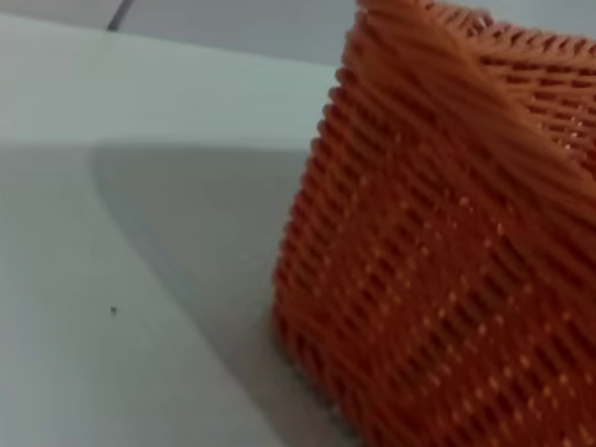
What distance is pixel <18, 87> from the camera at (cm)? Round it. -> 33
What's the distance from my viewpoint to pixel <519, 331> (cm)? Round it. -> 24
What's the spatial distance between pixel <95, 53> and pixel <482, 34> (cm)? Round it. -> 13
Tell me how far it is between pixel <67, 215> and pixel <18, 87>. Use cm. Round it. -> 6
If you measured from the camera, how much farther would pixel <95, 53> be than pixel <67, 215> (cm)? Round it. -> 9
Measure how far pixel <519, 331> and pixel <79, 393> are from each other. Use cm. Round it. -> 10
From the viewpoint of this shot, is pixel <482, 34> under 20 cm away? (yes/no) -> no
quick q: pixel <345, 229> under 70 cm from the cam? (yes/no) -> yes
